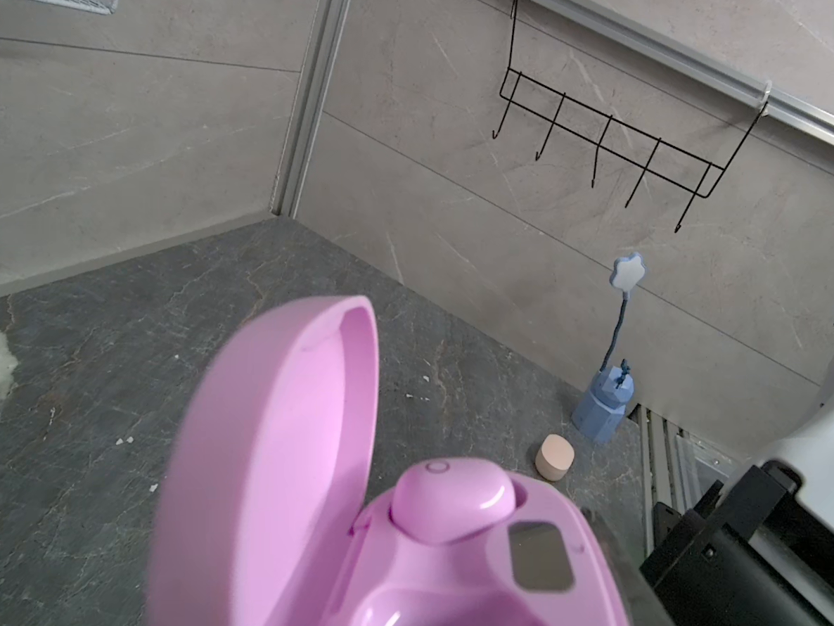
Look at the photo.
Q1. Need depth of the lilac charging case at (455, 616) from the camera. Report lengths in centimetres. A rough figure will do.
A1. 6 centimetres

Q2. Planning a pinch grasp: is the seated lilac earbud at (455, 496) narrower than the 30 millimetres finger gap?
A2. yes

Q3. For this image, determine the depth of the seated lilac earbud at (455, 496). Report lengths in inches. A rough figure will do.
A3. 3 inches

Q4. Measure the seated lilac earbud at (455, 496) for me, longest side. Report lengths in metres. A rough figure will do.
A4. 0.02 metres

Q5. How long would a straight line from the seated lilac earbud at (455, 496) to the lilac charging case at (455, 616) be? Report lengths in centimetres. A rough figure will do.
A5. 2 centimetres

